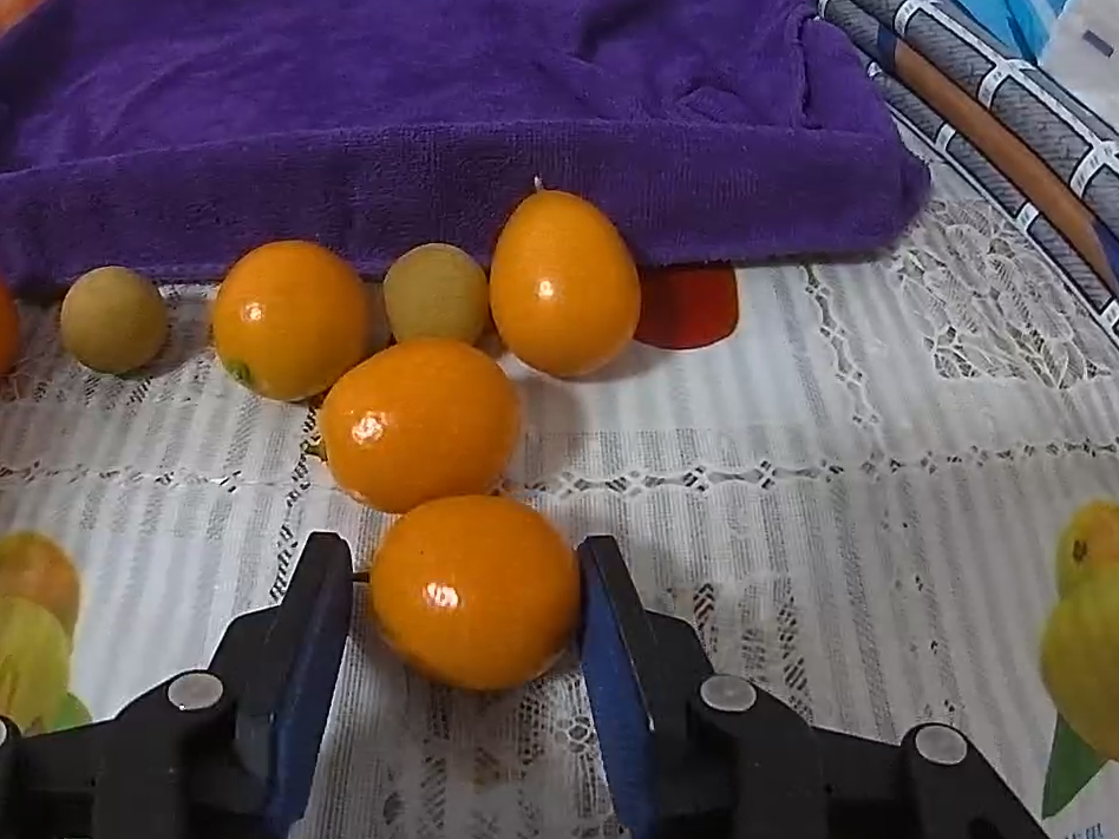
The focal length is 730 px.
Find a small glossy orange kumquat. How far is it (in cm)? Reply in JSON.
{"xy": [475, 590], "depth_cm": 10.0}
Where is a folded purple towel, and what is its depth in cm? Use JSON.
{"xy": [401, 100], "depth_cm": 23.3}
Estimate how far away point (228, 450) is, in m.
0.153
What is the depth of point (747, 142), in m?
0.154
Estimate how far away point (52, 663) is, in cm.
11.9
